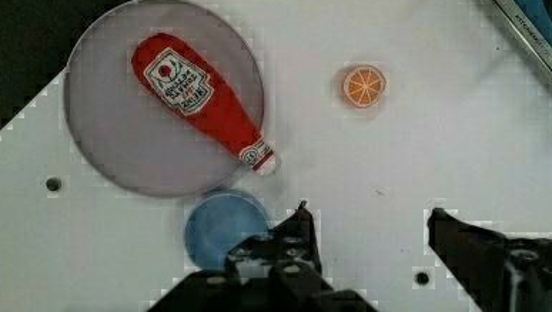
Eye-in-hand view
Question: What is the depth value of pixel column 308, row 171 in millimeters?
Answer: 562 millimetres

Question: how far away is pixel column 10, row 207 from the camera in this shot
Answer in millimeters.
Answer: 565 millimetres

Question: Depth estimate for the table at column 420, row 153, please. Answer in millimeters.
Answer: 558 millimetres

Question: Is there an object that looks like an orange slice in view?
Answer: Yes, there is.

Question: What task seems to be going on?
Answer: Possibly moving small items around on a table.

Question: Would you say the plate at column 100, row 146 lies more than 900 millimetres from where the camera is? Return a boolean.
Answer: False

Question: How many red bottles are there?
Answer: One.

